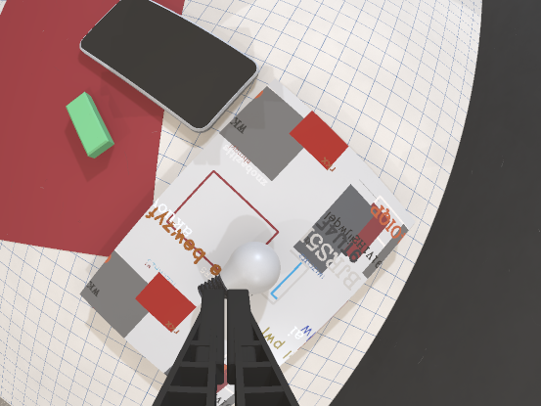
How much reach is still needed along the approach axis to get level with the book at pixel column 242, row 200 in cm?
10.1 cm
Is the separation between the phone at pixel column 170, row 61 and the tool tip below 40 cm? Write 1 for yes and 0 for no.
1
where's the block at pixel column 89, row 125 from the tool tip, lateral vertical and depth
Measure in cm.
10.8 cm to the left, then 6.1 cm up, then 13.4 cm forward
Robot, is the bulb at pixel column 247, row 270 under 11 cm from your finger tips? Write 1 for yes and 0 for no.
1
Fingertip proximity: the spot at pixel column 352, row 279 or the spot at pixel column 350, row 356?
the spot at pixel column 352, row 279
The book at pixel column 242, row 200, relative to the gripper: left side or right side?
right
